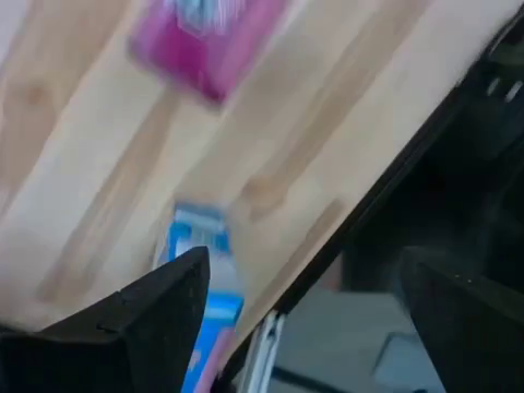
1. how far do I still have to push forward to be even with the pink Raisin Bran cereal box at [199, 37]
approximately 4.5 cm
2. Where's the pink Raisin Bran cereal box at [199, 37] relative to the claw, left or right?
left
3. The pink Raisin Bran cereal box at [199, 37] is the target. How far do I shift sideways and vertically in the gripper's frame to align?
left 3.8 cm, up 6.7 cm
